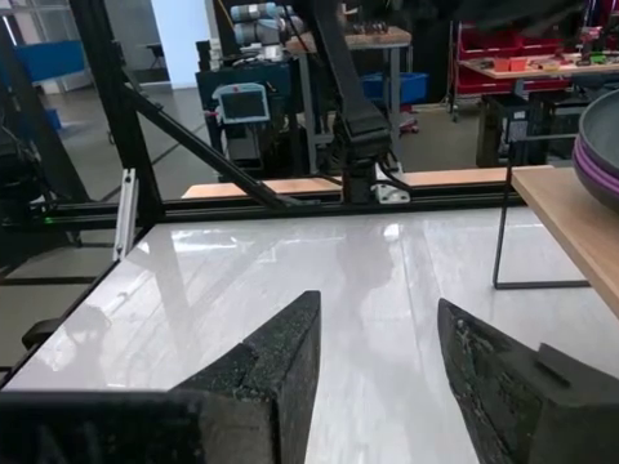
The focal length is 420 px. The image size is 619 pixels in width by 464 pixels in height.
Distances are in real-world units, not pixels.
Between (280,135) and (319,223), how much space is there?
2.391 metres

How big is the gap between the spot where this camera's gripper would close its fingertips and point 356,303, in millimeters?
381

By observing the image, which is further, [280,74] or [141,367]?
[280,74]

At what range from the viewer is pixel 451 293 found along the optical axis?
0.479m

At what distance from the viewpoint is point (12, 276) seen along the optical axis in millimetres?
2379

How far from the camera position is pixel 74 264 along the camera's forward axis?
7.945ft

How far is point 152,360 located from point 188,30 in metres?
4.619

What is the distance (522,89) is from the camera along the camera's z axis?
282.2cm

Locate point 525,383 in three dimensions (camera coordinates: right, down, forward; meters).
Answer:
(0.033, 0.023, 0.062)

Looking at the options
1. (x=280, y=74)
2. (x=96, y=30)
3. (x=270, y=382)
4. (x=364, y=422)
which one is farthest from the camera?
(x=280, y=74)

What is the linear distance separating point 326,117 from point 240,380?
3.002 metres

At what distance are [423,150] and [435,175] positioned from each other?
2670 mm

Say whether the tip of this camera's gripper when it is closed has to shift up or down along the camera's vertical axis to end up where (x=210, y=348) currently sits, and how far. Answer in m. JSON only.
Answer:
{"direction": "down", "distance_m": 0.103}

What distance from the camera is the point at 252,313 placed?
0.487m

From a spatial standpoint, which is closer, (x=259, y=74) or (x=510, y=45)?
(x=259, y=74)

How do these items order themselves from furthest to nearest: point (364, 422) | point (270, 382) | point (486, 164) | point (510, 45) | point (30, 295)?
1. point (510, 45)
2. point (486, 164)
3. point (30, 295)
4. point (364, 422)
5. point (270, 382)

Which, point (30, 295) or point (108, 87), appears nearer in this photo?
point (108, 87)

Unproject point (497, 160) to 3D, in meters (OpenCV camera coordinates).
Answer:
(1.267, -0.482, 2.741)

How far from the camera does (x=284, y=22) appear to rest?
266.1cm

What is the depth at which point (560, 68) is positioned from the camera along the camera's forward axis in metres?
2.546

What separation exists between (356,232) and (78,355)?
388 mm

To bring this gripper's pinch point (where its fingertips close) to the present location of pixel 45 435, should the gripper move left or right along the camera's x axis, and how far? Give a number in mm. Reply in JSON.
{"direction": "left", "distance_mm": 41}

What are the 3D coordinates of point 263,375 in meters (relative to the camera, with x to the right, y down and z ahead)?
(-0.007, 0.022, 0.064)

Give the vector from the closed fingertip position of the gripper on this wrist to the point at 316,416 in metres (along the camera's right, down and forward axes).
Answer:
(-0.011, 0.138, 0.244)

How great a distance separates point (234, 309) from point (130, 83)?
1.257 feet

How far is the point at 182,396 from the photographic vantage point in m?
0.037

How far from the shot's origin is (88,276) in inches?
89.69
